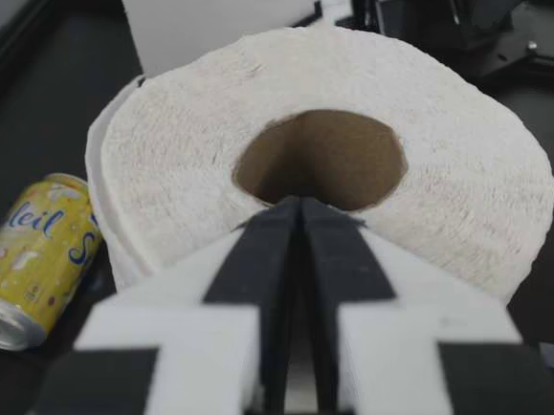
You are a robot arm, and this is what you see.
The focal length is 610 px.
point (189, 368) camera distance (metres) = 0.061
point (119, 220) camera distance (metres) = 0.121
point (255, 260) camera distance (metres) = 0.083
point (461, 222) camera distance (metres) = 0.124
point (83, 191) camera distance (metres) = 0.311
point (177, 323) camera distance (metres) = 0.067
